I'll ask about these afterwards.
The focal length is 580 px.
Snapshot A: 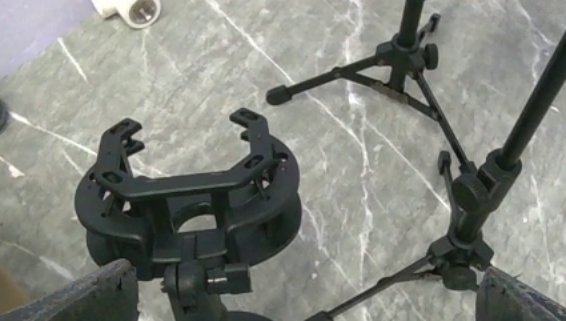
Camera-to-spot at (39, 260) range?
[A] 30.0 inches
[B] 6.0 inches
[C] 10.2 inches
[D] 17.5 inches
[D] 17.5 inches
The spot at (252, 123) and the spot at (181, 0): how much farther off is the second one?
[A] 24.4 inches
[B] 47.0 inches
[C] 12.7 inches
[C] 12.7 inches
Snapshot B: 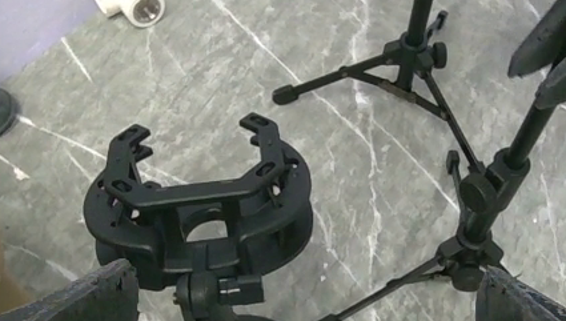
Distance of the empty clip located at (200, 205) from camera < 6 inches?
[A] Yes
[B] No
[B] No
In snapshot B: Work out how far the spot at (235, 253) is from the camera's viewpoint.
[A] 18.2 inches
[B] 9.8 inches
[B] 9.8 inches
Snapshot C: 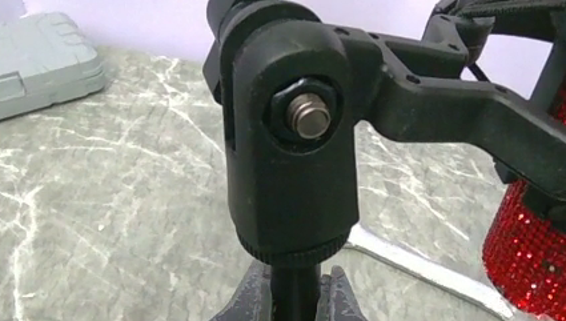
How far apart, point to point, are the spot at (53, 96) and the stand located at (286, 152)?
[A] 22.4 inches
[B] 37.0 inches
[A] 22.4 inches
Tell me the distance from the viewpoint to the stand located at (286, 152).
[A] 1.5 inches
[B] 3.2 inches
[B] 3.2 inches
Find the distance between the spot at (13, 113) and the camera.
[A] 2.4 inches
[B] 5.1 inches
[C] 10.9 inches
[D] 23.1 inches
[D] 23.1 inches
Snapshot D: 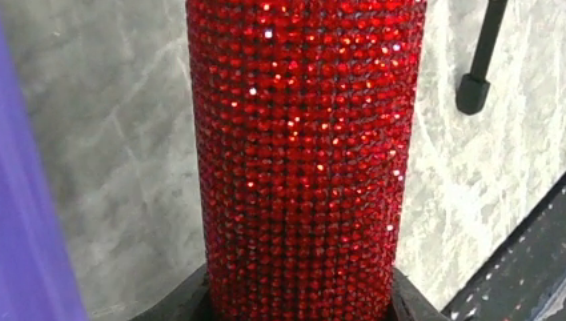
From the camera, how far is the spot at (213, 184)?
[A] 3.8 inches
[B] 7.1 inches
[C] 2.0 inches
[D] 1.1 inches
[A] 3.8 inches
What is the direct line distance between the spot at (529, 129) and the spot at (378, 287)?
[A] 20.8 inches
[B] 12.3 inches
[B] 12.3 inches
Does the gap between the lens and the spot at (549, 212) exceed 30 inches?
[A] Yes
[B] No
[B] No
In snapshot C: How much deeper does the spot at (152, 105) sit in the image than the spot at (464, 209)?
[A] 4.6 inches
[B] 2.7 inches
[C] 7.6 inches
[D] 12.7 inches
[A] 4.6 inches
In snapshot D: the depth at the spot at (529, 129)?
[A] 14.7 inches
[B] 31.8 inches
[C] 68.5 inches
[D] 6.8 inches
[A] 14.7 inches
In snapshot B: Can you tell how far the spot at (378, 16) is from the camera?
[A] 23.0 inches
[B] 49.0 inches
[A] 23.0 inches
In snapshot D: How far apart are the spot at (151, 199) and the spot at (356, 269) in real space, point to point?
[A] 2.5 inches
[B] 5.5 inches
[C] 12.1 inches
[B] 5.5 inches
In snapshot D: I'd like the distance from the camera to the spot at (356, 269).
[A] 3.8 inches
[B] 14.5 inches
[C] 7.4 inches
[A] 3.8 inches
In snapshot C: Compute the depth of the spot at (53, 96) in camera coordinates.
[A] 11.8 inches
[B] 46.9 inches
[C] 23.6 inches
[C] 23.6 inches
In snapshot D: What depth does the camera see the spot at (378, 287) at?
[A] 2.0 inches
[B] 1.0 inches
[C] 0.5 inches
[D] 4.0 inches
[D] 4.0 inches
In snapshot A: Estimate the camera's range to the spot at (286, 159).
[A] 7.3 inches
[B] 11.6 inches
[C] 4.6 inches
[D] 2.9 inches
[B] 11.6 inches
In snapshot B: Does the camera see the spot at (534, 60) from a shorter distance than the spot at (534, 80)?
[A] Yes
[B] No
[A] Yes
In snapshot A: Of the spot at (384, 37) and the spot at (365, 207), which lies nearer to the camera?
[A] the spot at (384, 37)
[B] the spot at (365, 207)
[B] the spot at (365, 207)
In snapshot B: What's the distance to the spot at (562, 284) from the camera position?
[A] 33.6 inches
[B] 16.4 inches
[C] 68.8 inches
[B] 16.4 inches
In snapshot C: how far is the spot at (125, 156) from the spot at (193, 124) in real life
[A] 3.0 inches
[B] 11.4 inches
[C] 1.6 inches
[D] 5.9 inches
[A] 3.0 inches
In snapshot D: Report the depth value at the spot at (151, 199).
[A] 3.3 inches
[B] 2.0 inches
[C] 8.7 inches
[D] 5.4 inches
[C] 8.7 inches
